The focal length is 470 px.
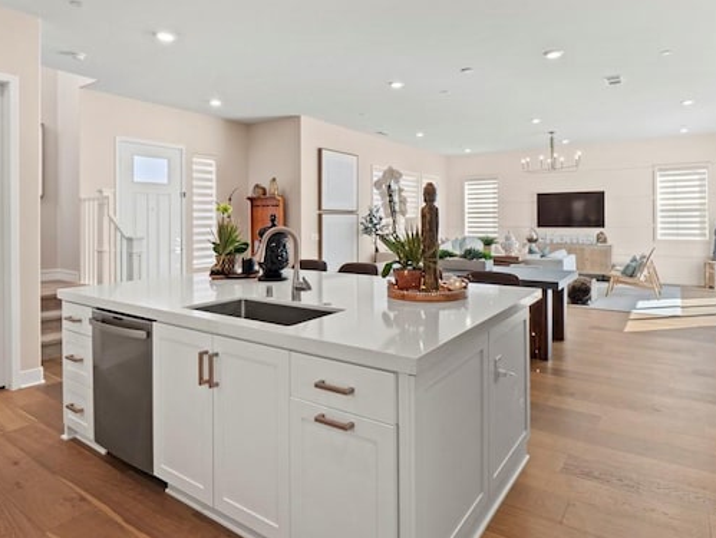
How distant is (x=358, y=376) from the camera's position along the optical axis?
1.47 metres

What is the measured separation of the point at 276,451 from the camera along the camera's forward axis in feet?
5.57

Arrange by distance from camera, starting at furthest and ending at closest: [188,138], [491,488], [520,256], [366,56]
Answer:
[520,256]
[188,138]
[366,56]
[491,488]

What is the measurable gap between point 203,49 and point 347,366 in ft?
12.1

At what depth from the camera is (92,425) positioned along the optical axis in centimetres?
254

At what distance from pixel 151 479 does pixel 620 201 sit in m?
9.57

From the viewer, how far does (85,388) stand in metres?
2.56

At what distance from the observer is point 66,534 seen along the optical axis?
1987 mm

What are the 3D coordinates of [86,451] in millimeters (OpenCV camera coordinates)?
(-1453, 972, 2657)

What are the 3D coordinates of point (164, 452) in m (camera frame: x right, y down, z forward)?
(-0.84, 0.80, 2.15)

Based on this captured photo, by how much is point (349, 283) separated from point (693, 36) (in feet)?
11.5

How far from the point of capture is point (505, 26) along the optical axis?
3.55 meters

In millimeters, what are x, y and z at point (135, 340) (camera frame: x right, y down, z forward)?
(-998, 318, 2186)

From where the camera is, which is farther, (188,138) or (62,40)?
(188,138)

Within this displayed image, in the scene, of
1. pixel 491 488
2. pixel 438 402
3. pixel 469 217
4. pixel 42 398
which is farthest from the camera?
pixel 469 217

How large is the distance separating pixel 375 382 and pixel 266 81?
4.42 metres

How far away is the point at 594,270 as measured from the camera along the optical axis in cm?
897

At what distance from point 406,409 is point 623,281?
7.35 m

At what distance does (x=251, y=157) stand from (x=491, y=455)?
6.24 meters

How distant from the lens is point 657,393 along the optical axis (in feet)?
11.1

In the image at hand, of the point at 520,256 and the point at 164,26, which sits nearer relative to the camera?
the point at 164,26

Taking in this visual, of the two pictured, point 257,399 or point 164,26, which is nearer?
point 257,399

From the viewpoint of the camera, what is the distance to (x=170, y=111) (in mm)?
6217
